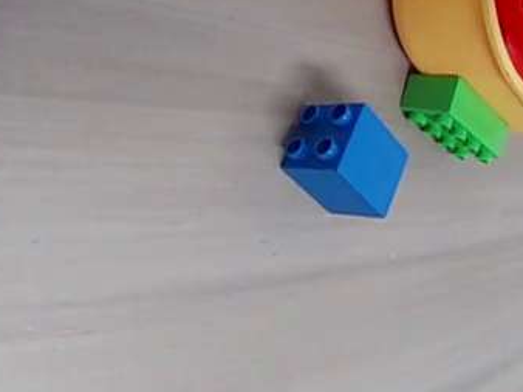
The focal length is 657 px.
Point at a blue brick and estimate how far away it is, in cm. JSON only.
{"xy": [345, 158], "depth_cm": 24.7}
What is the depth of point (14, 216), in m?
0.199
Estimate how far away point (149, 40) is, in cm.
23.2
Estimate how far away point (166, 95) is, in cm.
23.6
